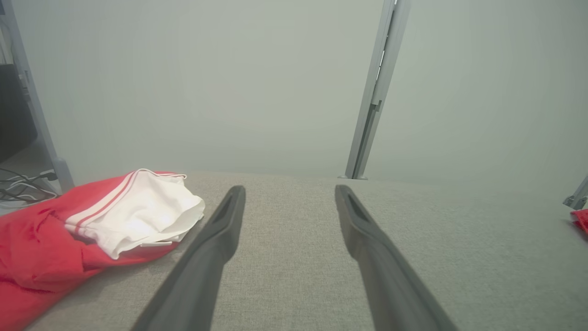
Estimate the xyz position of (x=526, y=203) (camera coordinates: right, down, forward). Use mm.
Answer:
(494, 90, 458)

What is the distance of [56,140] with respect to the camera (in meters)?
0.667

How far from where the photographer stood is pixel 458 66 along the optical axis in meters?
0.649

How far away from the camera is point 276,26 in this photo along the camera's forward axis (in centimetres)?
58.0

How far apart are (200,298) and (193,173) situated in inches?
16.21

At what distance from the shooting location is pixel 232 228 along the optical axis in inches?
3.23

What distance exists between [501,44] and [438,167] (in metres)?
0.406

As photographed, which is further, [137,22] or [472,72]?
[472,72]

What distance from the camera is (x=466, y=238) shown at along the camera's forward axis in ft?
1.029

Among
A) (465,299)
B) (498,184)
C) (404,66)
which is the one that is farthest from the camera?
(498,184)

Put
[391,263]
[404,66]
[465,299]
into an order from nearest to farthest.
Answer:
1. [391,263]
2. [465,299]
3. [404,66]

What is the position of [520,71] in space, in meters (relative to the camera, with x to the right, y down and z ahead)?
(0.691, -0.273, 0.652)

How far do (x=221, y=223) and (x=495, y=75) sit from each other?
905 mm

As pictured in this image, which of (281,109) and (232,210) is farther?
(281,109)

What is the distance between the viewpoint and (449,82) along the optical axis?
2.188 ft

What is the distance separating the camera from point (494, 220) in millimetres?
371

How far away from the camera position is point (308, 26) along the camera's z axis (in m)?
0.585

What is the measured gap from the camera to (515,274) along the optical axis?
260mm

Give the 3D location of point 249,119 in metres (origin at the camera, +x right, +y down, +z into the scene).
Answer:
(-0.129, -0.123, 0.678)

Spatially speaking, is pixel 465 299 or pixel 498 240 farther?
pixel 498 240

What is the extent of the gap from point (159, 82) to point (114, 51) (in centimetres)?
13.0

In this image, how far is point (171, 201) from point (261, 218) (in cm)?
11.7

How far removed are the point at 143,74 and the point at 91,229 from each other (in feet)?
1.753
